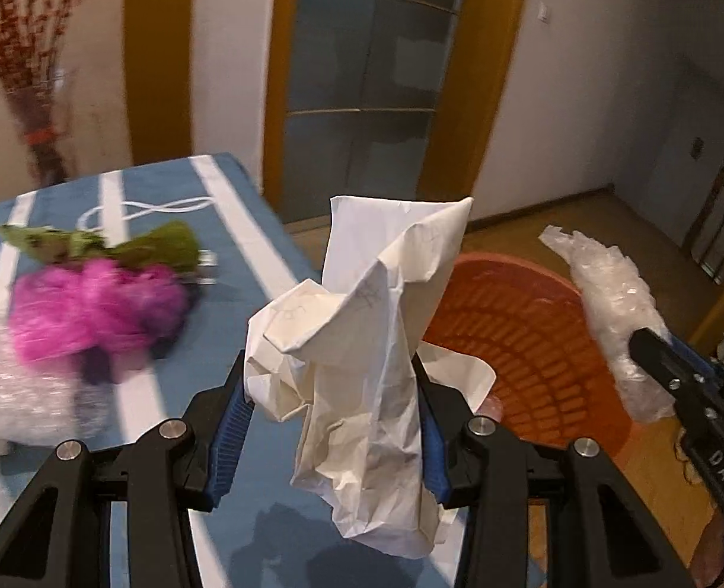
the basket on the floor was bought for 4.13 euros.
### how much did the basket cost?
the basket cost 4.13 euros.

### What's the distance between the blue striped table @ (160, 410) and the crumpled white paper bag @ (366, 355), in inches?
6.8 inches

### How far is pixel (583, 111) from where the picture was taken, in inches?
72.1 inches

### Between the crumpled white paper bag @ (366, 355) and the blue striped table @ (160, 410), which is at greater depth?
the blue striped table

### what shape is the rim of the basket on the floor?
round

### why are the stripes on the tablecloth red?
they're not red, they're white

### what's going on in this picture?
a gripper is holding a crumpled piece of white paper near a striped table with pink and green crumpled stuff on it, while another gripper at the right holds some clear plastic by a basket.

